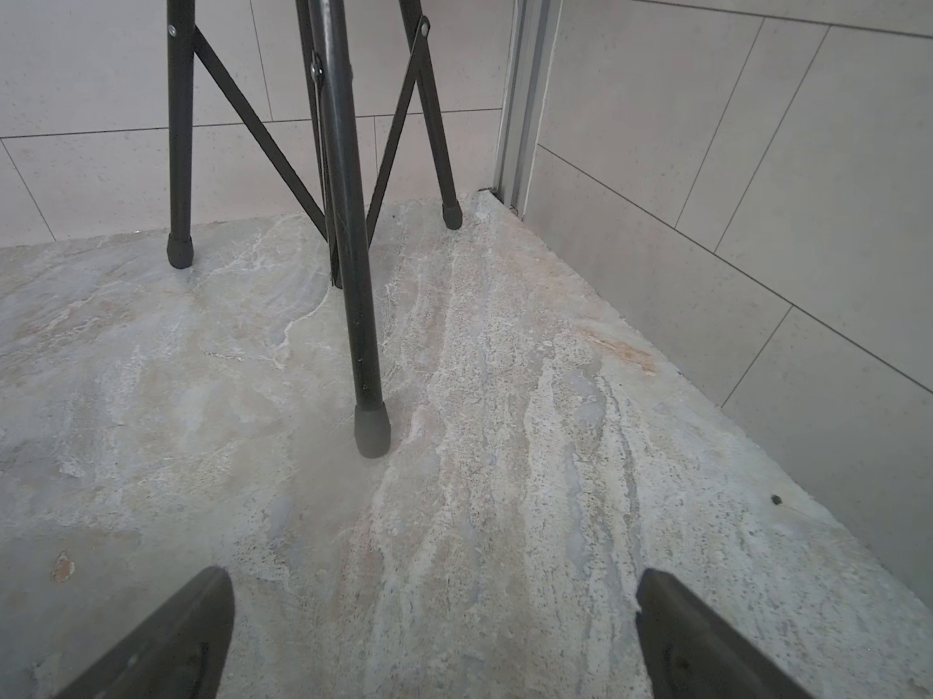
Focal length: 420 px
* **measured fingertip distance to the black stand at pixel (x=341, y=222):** 137 millimetres
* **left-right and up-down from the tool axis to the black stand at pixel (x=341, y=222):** 41 millimetres to the left, then 52 millimetres up
